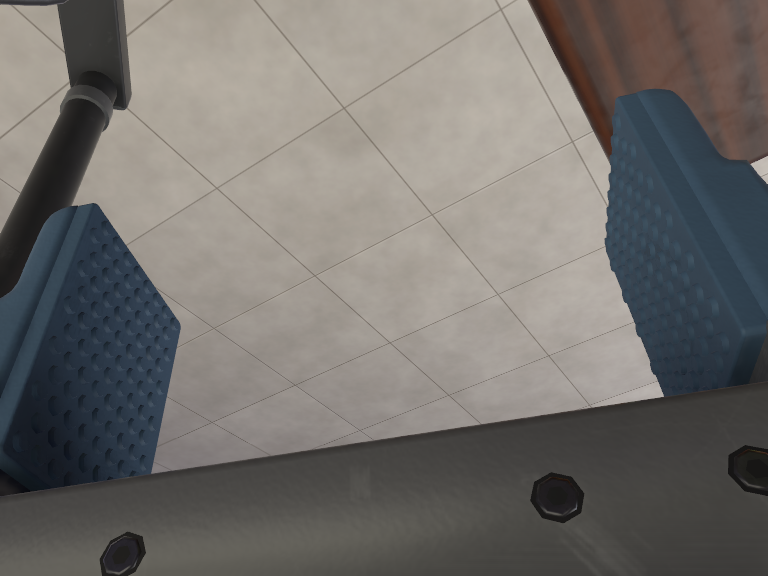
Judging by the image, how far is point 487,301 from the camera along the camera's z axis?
7.033ft

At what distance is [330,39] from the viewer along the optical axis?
57.30 inches

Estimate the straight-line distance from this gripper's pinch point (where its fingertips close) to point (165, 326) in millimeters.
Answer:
49

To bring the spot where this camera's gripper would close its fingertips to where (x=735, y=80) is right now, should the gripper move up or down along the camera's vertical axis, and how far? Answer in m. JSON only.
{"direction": "up", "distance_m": 0.214}

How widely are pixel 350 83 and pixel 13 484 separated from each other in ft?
5.025

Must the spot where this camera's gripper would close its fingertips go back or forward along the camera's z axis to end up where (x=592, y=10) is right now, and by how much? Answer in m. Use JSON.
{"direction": "forward", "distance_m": 0.518}

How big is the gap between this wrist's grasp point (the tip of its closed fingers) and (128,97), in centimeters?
51.3

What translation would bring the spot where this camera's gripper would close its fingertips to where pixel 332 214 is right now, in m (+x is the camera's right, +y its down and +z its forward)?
(-0.140, -0.193, 1.701)

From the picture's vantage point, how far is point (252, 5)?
1391mm

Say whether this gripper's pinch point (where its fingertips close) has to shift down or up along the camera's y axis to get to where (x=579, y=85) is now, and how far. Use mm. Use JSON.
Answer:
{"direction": "up", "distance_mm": 209}

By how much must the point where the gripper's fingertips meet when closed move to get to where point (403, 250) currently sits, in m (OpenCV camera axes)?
(0.061, -0.099, 1.820)

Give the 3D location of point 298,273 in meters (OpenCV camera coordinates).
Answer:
(-0.261, -0.044, 1.999)

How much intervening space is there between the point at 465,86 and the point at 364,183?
1.225 feet

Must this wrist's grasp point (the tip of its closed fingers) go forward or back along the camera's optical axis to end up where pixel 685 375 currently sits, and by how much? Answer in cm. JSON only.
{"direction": "back", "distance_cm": 3.1}

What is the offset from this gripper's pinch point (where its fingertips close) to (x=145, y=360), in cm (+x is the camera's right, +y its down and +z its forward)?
(-4.3, 2.6, -0.2)

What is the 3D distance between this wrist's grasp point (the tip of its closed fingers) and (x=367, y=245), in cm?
180.1

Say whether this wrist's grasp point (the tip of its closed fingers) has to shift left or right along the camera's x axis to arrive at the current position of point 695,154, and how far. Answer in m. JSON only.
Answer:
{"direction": "right", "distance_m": 0.049}

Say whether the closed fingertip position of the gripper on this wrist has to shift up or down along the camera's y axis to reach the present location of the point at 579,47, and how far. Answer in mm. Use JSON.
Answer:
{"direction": "up", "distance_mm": 236}

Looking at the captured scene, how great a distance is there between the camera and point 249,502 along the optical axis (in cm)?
6.7

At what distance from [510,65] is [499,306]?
34.14 inches
